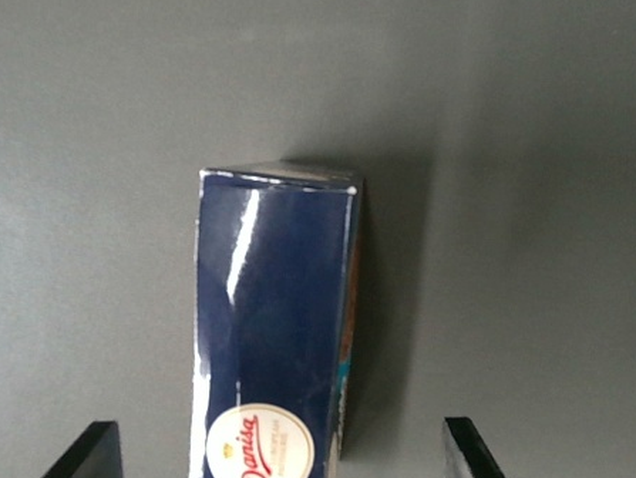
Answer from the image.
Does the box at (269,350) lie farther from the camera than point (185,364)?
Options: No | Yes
No
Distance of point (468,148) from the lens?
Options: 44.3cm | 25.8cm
25.8cm
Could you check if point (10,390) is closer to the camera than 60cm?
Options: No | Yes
Yes
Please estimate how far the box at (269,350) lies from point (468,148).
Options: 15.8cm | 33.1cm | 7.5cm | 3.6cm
15.8cm
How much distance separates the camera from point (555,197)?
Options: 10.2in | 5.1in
10.2in
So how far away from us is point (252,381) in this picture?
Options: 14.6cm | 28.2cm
14.6cm
